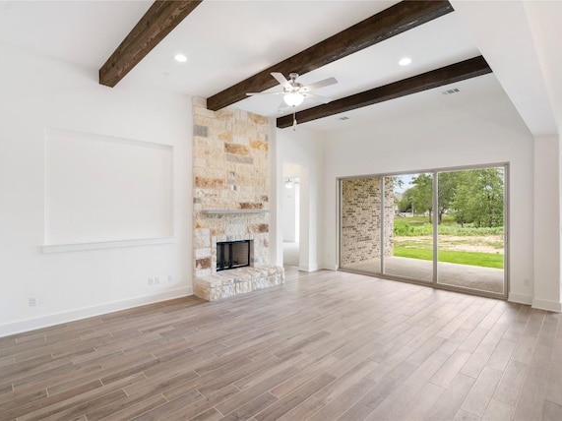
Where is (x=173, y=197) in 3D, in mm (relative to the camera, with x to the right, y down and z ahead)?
(-1838, -227, 5142)

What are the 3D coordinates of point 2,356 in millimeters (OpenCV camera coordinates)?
(-2902, 1521, 3120)

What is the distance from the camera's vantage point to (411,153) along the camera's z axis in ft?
20.2

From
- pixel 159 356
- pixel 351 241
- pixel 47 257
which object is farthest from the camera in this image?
pixel 351 241

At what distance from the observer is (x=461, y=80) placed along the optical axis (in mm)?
3963

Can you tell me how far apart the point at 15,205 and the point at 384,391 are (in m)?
4.54

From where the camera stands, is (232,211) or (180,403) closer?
(180,403)

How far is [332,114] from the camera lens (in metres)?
5.60

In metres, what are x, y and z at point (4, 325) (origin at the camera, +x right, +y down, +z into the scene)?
(-3.31, 1.37, 3.58)

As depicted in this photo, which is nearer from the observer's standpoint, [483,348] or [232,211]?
[483,348]

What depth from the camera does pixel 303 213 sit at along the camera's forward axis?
750 centimetres

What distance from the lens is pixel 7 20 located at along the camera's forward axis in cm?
311

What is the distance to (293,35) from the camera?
10.9 feet

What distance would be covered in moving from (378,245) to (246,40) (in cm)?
555

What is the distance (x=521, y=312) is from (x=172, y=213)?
18.4ft

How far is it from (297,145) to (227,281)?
3574mm

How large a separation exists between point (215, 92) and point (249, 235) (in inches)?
109

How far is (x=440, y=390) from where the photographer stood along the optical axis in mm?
2539

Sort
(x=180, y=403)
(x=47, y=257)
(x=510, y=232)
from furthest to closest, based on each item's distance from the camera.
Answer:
(x=510, y=232) > (x=47, y=257) > (x=180, y=403)

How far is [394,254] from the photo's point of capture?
23.1ft

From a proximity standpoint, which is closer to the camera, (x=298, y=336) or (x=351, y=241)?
(x=298, y=336)

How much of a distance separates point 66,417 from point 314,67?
4054 mm

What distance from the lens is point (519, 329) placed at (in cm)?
383
